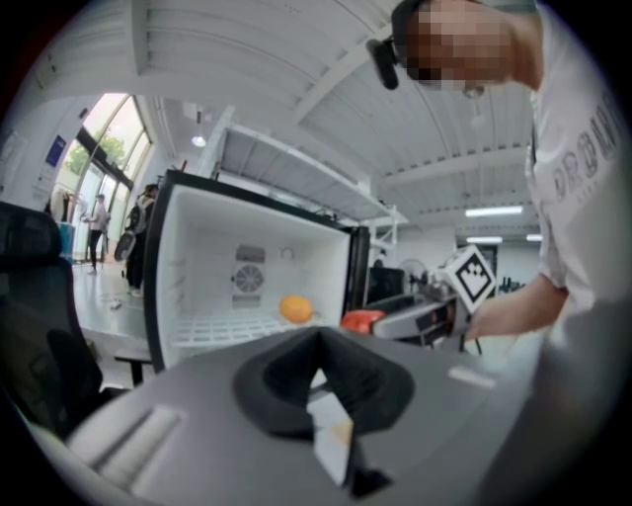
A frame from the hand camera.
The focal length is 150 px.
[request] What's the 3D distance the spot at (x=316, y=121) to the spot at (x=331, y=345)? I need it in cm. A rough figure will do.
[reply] approx 223 cm
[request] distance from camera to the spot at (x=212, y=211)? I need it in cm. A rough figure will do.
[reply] Looks like 23 cm.
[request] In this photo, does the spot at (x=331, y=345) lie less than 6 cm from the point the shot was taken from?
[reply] no
